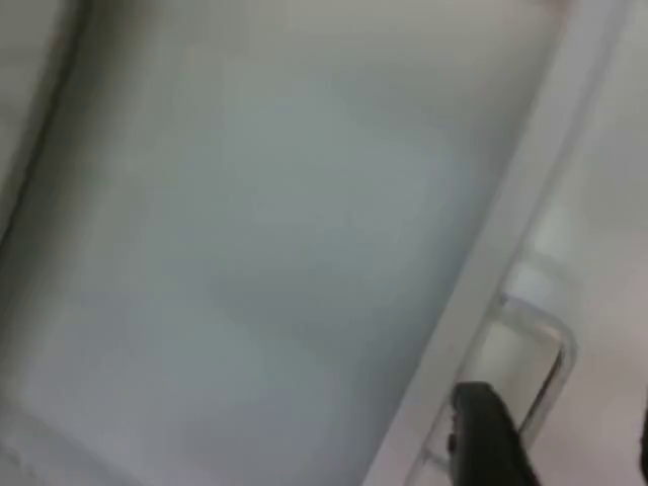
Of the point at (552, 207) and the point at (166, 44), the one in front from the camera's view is the point at (552, 207).
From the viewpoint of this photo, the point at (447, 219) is 10 in away.
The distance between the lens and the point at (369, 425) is 10 in.
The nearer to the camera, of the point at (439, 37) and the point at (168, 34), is the point at (439, 37).
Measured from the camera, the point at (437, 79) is 10 in away.
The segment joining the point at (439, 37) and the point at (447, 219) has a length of 3 in.
